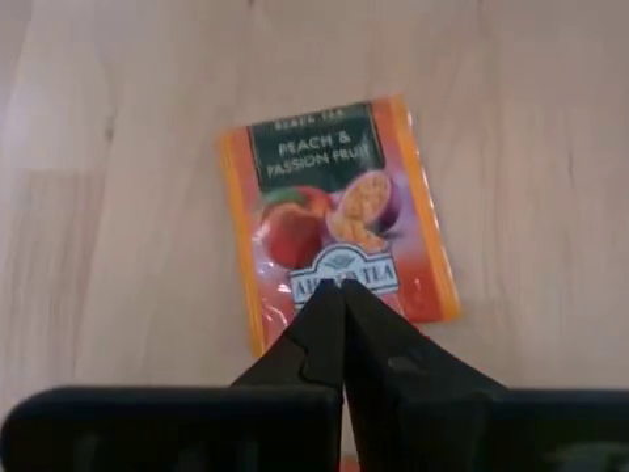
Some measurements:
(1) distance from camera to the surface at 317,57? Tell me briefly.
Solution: Roughly 15.7 centimetres from the viewpoint.
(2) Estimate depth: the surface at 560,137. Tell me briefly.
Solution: Maybe 14.2 centimetres.
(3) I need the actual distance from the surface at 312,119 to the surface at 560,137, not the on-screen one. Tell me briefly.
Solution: Close to 8.2 centimetres.
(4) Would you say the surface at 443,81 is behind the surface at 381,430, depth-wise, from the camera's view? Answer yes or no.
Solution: yes
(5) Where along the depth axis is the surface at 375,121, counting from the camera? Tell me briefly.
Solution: 14.4 centimetres.
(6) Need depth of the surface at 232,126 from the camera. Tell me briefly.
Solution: Roughly 15.3 centimetres from the viewpoint.
